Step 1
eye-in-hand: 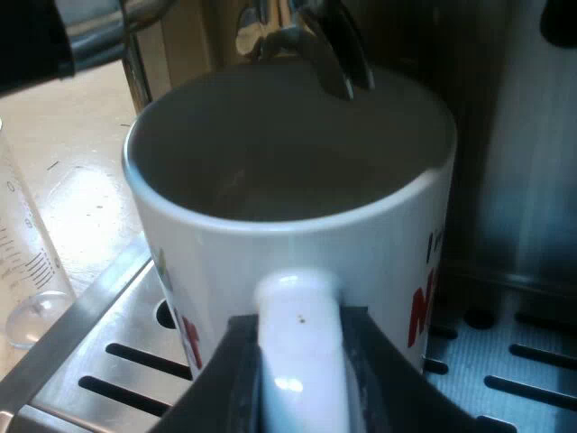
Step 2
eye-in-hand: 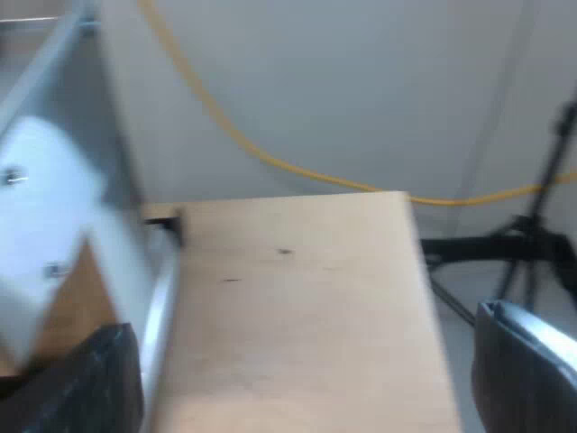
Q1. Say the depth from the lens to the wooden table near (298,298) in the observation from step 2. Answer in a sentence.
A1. The depth at the wooden table near (298,298) in the observation from step 2 is 61.3 centimeters.

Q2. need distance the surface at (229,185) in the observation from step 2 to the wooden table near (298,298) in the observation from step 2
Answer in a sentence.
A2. The wooden table near (298,298) in the observation from step 2 lies at a distance from the surface at (229,185) in the observation from step 2 of about 72.5 centimeters.

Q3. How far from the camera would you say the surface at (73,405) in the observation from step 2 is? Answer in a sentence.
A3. The photo places the surface at (73,405) in the observation from step 2 at a depth of 8.0 centimeters.

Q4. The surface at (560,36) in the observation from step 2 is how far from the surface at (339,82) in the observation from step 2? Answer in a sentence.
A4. The surface at (339,82) in the observation from step 2 and the surface at (560,36) in the observation from step 2 are 43.3 centimeters apart.

